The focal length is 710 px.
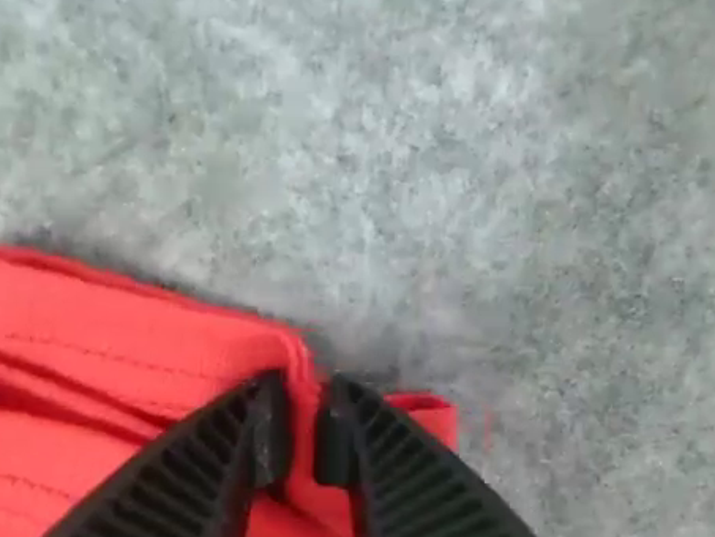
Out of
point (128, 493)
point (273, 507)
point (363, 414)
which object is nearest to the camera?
point (128, 493)

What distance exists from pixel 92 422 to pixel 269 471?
0.129ft

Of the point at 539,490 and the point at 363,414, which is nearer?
the point at 363,414

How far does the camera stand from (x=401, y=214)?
15.1 centimetres

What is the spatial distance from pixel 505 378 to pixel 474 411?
1.0 cm

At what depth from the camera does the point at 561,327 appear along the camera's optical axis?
0.502 feet

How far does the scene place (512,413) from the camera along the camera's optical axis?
0.155 metres

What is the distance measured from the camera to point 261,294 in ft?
0.505

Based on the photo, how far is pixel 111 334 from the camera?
0.449 ft

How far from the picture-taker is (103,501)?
0.093 meters

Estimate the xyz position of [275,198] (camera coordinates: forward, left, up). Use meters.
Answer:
(0.150, 0.017, 0.015)

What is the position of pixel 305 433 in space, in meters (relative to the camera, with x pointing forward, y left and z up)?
(0.138, 0.010, -0.032)

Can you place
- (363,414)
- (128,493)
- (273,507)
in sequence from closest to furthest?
(128,493)
(363,414)
(273,507)

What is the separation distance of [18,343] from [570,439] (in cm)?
11.5

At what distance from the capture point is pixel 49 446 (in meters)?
0.136

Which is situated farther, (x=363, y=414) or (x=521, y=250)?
(x=521, y=250)

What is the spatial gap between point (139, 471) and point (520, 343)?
0.086 metres

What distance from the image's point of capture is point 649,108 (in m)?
0.148

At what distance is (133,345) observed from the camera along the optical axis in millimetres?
137

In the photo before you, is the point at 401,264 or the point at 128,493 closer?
the point at 128,493

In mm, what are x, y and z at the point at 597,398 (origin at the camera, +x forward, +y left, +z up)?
(154, -52, -28)

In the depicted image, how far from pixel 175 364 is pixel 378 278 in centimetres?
4.6

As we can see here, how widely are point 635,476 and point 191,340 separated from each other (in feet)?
0.330
